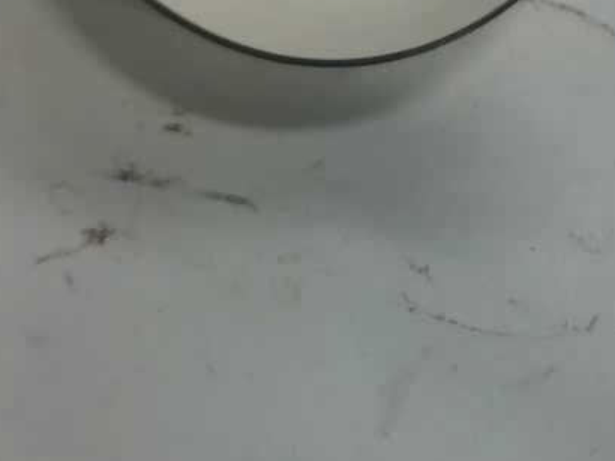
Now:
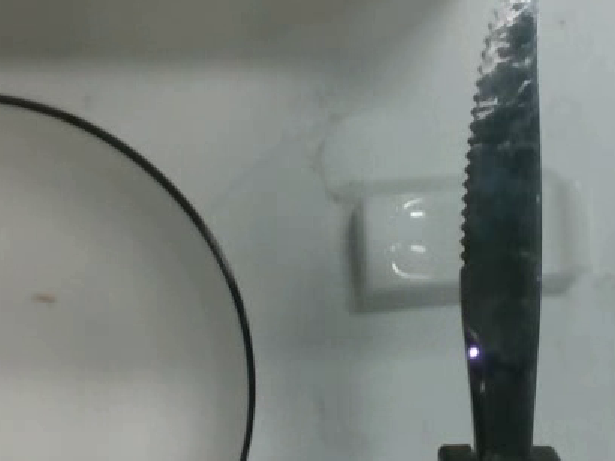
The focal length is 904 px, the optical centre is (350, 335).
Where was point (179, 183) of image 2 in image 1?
out of view
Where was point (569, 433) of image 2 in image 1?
out of view
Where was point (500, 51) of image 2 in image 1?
out of view
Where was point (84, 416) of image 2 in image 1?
out of view
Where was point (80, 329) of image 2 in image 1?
out of view
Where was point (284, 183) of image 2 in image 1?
out of view
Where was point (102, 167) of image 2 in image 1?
out of view
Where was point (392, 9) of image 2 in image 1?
out of view
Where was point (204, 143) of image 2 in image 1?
out of view
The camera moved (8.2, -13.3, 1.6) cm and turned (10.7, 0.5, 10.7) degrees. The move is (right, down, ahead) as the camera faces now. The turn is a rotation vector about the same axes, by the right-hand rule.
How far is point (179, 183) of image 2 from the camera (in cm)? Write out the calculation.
In image 1: out of view, so can't triangulate
Estimated depth ≈ 30.0 cm
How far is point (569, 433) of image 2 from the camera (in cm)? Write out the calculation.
In image 1: out of view, so can't triangulate
Estimated depth ≈ 29.9 cm
